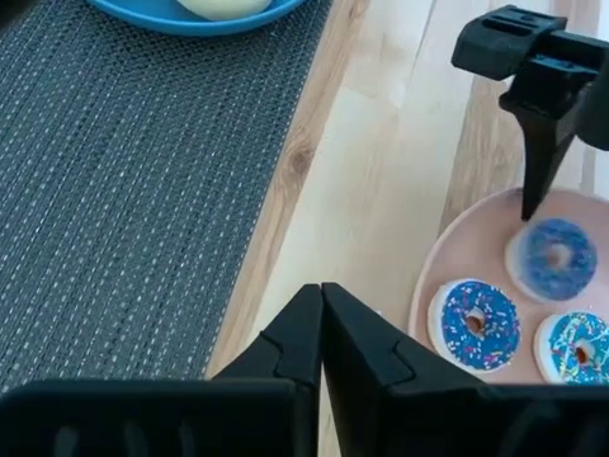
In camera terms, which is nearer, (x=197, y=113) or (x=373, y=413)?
(x=373, y=413)

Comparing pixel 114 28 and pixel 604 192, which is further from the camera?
pixel 604 192

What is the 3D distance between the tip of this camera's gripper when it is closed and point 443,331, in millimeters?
129

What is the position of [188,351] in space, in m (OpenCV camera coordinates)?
(-0.060, 0.063, 0.207)

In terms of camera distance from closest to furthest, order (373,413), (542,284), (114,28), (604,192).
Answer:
(373,413) → (542,284) → (114,28) → (604,192)

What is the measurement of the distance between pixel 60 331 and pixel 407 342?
191 millimetres

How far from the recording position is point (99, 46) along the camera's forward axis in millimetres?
248

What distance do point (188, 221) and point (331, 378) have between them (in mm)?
158

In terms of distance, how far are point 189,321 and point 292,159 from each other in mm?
112

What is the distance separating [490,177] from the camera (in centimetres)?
27.4

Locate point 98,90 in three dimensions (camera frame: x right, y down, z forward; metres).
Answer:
(-0.123, -0.082, 0.239)

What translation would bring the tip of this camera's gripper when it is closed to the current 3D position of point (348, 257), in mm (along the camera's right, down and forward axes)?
(20, -4, 129)

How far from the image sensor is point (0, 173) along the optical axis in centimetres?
21.4

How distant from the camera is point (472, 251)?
0.245 m

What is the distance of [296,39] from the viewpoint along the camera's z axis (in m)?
0.277

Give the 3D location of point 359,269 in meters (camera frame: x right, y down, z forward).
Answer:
(0.031, 0.024, 0.238)

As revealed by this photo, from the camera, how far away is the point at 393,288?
0.782ft

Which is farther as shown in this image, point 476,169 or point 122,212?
point 476,169

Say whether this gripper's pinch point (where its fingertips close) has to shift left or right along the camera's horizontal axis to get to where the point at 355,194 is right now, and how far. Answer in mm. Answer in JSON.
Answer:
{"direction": "right", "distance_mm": 26}

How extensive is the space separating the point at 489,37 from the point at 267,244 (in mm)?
147

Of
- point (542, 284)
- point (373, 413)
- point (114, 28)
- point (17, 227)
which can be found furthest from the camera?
point (114, 28)

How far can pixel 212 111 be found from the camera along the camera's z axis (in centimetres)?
24.9

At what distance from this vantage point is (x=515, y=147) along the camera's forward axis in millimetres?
285

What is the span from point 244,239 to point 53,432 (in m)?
0.196

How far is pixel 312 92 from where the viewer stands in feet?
0.877

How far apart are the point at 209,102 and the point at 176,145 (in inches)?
1.40

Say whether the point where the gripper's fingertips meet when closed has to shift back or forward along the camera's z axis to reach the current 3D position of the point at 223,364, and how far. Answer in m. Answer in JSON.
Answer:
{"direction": "forward", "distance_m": 0.099}
